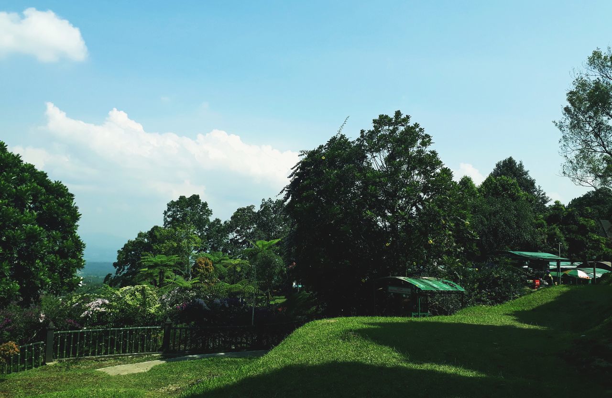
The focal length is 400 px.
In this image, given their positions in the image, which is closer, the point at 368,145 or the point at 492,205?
the point at 368,145

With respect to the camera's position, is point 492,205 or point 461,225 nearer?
point 461,225

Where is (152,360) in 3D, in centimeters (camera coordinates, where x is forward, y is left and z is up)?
(1539, 590, -619)

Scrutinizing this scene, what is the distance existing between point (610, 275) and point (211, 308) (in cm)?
2623

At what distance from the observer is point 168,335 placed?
16.6 meters

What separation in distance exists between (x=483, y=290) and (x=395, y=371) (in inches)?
636

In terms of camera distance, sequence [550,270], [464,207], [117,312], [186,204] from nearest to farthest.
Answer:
[117,312]
[464,207]
[550,270]
[186,204]

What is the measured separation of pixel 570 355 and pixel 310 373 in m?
6.61

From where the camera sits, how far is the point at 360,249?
70.6 feet

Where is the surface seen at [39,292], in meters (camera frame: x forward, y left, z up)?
(18.84, 12.50, -4.42)

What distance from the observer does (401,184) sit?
2070 cm

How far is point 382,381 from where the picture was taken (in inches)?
334

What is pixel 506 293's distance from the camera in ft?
75.4

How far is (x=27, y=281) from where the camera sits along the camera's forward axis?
60.1 feet

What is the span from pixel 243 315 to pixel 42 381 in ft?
28.0

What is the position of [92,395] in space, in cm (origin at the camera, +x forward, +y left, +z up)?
(928, 494, -454)

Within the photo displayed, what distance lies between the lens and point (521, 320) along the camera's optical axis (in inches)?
691

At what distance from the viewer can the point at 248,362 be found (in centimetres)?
1177

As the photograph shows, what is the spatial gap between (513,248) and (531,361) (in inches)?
1344

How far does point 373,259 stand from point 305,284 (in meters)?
4.12

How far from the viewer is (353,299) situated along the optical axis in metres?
22.1

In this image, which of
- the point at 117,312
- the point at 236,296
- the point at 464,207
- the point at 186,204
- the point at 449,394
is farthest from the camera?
the point at 186,204

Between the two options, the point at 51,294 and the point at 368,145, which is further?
the point at 368,145
